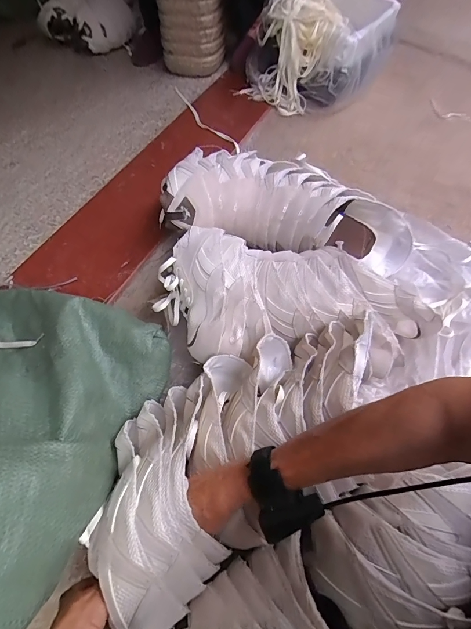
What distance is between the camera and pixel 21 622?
0.281m

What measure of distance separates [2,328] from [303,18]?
941 millimetres

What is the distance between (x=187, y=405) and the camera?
47.2 cm

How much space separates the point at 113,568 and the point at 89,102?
111.5 cm

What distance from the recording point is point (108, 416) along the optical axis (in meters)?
0.463

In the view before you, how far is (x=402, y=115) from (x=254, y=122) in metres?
0.550

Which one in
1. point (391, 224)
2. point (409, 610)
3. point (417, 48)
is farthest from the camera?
point (417, 48)

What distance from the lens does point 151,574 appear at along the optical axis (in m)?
0.324

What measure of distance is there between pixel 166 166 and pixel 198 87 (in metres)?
0.375

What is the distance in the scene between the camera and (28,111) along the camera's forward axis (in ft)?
3.163

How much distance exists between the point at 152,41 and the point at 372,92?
27.17 inches

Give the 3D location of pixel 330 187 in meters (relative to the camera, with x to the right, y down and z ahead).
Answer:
(0.175, -0.233, 0.642)

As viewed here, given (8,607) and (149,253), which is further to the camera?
(149,253)

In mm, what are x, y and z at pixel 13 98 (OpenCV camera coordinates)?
(-676, -653, 1030)

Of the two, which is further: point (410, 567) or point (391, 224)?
point (391, 224)

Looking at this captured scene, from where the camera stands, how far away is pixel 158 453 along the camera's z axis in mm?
395

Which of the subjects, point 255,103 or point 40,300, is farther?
point 255,103

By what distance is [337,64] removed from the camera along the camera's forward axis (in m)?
0.882

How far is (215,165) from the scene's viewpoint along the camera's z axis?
61.2 centimetres

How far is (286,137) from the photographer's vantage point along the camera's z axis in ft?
2.971

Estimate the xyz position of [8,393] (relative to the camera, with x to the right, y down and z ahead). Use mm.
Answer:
(-281, 97, 405)

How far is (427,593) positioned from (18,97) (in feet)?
4.758

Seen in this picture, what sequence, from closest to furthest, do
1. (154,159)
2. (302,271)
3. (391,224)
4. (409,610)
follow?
(409,610), (302,271), (391,224), (154,159)
